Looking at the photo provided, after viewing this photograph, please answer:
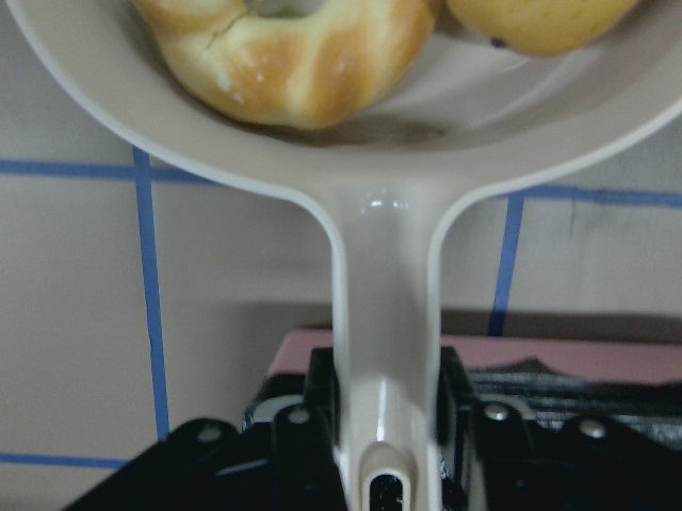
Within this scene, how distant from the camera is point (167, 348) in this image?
0.351 m

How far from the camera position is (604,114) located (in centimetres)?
15.1

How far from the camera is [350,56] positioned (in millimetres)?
176

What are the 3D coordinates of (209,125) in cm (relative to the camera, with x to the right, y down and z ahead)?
(-4.8, -4.4, 17.1)

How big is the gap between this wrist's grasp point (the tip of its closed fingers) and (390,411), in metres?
0.014

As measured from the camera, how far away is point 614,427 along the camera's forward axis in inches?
4.07

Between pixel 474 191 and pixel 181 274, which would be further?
pixel 181 274

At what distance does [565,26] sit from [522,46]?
1.5cm

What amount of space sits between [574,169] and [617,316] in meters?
0.250

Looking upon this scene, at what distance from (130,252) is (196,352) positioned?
8.3 cm

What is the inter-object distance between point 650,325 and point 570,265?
7.7cm

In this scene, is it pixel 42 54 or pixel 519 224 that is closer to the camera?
pixel 42 54

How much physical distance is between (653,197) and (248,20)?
0.905 ft

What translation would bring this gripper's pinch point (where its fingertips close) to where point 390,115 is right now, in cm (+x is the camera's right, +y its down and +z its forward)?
(0.5, -9.3, 3.7)

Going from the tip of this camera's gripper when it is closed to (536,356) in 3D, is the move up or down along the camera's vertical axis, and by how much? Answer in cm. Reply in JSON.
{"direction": "down", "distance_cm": 2.6}

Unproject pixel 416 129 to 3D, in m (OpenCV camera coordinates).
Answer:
(0.026, -0.048, 0.193)

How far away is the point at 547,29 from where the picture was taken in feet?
0.540

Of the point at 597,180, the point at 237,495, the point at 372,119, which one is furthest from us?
the point at 597,180

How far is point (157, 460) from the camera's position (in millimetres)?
96

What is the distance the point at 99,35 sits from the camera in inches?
6.11

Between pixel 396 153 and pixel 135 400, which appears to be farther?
pixel 135 400

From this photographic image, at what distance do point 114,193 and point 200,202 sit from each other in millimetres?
55

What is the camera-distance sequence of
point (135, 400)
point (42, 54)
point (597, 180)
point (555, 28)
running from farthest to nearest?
point (135, 400) → point (597, 180) → point (555, 28) → point (42, 54)

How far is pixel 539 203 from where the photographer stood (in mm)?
320

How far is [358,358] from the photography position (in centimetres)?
14.8

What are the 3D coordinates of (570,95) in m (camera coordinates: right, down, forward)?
(0.077, -0.055, 0.174)

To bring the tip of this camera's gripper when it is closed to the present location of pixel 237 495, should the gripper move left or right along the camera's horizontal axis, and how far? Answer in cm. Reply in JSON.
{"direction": "left", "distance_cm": 3.4}
